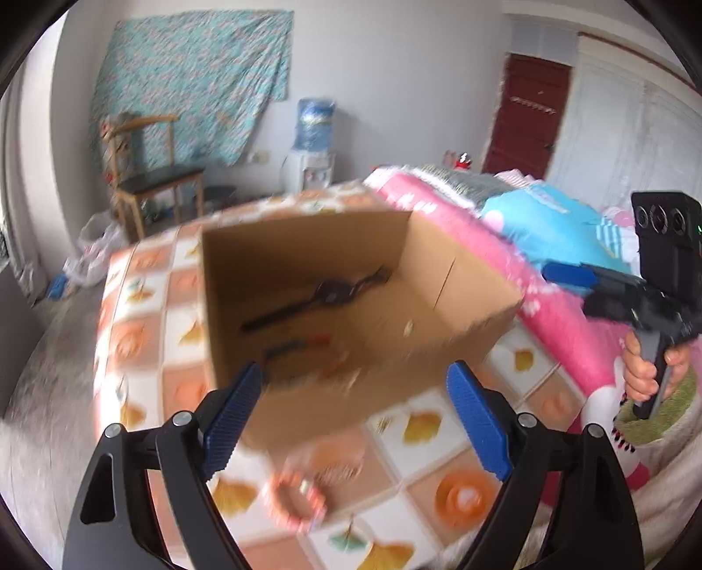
From the camera's point of view, which is nearer: the wooden chair at [148, 184] or the open cardboard box at [306, 250]?
[1] the open cardboard box [2] the wooden chair

1

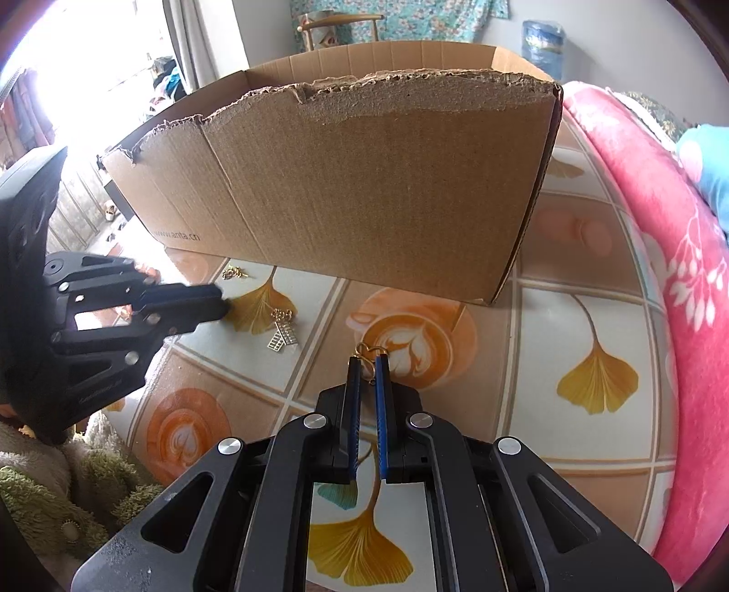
From the camera's point of view, which is nearer: the spot at [146, 210] or the spot at [269, 363]?
[1] the spot at [269, 363] [2] the spot at [146, 210]

1

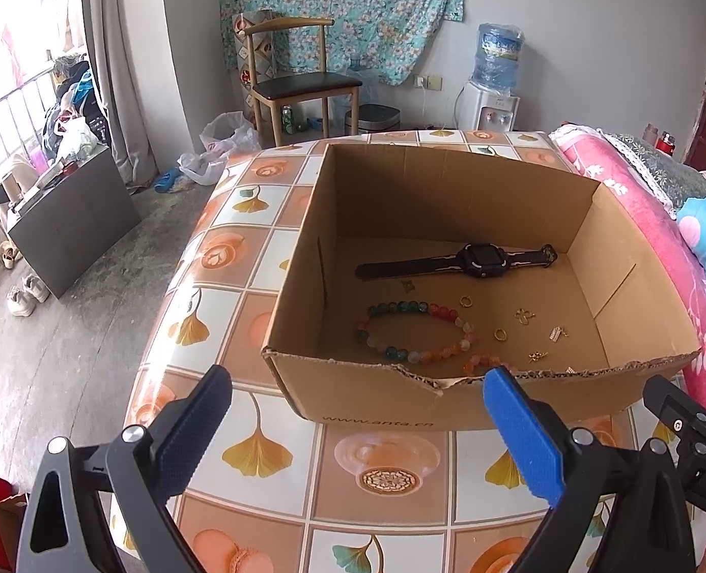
From the camera's point of view, which is nearer: the spot at [372, 183] or the open cardboard box at [446, 400]?
[1] the spot at [372, 183] [2] the open cardboard box at [446, 400]

2

